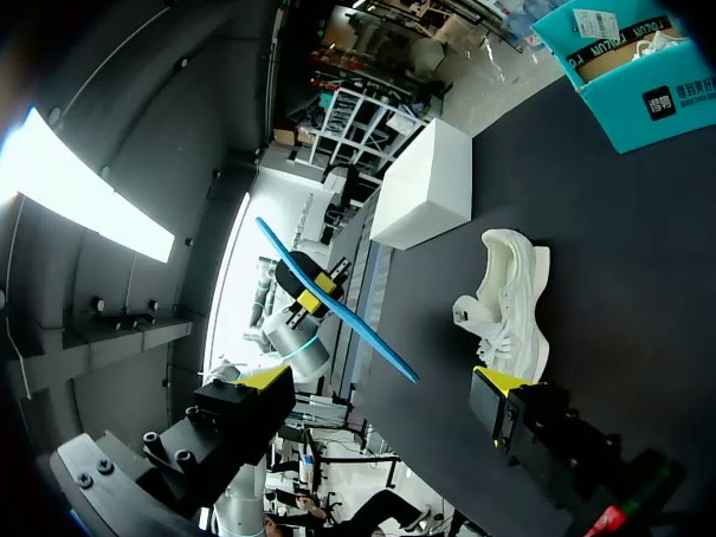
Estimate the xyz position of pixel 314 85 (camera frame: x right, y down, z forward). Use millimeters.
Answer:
(-666, -2496, 2697)

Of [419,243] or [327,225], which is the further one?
[327,225]

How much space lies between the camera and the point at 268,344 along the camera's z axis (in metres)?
1.49

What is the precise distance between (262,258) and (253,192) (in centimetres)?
380.2

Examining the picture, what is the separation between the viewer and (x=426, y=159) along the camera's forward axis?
1.958ft

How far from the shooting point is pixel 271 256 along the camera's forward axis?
15.578ft

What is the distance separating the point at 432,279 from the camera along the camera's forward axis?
27.21 inches

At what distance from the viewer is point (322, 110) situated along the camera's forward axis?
326.5 cm

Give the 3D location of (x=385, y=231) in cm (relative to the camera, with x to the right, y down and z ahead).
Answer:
(8.5, -11.8, 77.4)

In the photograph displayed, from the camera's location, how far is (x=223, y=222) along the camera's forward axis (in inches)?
175.35

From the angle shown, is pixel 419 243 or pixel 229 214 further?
pixel 229 214

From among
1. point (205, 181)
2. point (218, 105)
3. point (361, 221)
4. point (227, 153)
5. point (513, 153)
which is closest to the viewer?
point (513, 153)

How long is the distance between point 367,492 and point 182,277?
4795 millimetres

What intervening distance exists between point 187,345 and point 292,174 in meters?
4.17

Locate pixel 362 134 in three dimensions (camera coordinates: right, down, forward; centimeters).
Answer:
(3.6, -252.5, 419.7)

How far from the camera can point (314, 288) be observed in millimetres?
264

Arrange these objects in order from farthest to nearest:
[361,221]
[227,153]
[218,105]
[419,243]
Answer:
[227,153] → [218,105] → [361,221] → [419,243]

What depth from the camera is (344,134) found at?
368.4 cm

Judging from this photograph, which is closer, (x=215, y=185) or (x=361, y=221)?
(x=361, y=221)

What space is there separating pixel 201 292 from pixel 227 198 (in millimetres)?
1960

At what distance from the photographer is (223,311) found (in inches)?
173.81

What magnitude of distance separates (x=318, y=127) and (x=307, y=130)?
0.23m

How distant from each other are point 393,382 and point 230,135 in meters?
5.11
